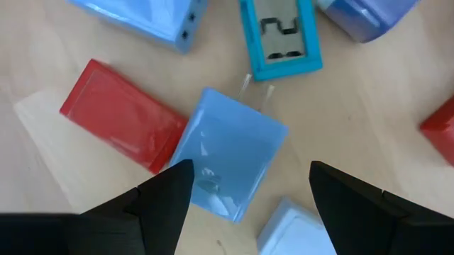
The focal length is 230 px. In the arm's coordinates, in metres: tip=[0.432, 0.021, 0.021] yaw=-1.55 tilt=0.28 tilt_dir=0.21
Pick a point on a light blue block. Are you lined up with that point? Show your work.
Light blue block: pixel (227, 159)
Where the gripper would land: (250, 169)
Gap right in the image ≈ -0.010 m
Gap up in the image ≈ 0.005 m
Image right, in the arm's axes = (cos(yaw), sin(yaw)) = (cos(-1.55), sin(-1.55)) = (0.021, -1.000)
Image up, in the arm's axes = (-sin(yaw), cos(yaw)) = (1.000, 0.021)
Move = gap right × image right + gap up × image up = -0.010 × (0.021, -1.000) + 0.005 × (1.000, 0.021) = (0.005, 0.010) m
New position = tip + move = (0.432, 0.021) + (0.005, 0.010) = (0.437, 0.031) m
Distance to move = √(0.005² + 0.010²) = 0.011 m
Lined up (within 0.02 m)? 0.011 < 0.02, so yes
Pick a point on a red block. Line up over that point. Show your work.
Red block: pixel (121, 124)
Where the gripper would land: (250, 169)
Gap right in the image ≈ -0.071 m
Gap up in the image ≈ 0.020 m
Image right, in the arm's axes = (cos(yaw), sin(yaw)) = (cos(-1.55), sin(-1.55)) = (0.021, -1.000)
Image up, in the arm's axes = (-sin(yaw), cos(yaw)) = (1.000, 0.021)
Move = gap right × image right + gap up × image up = -0.071 × (0.021, -1.000) + 0.020 × (1.000, 0.021) = (0.019, 0.071) m
New position = tip + move = (0.432, 0.021) + (0.019, 0.071) = (0.451, 0.092) m
Distance to move = √(0.019² + 0.071²) = 0.073 m
Lined up before moving (within 0.02 m)? 0.073 ≥ 0.02, so no
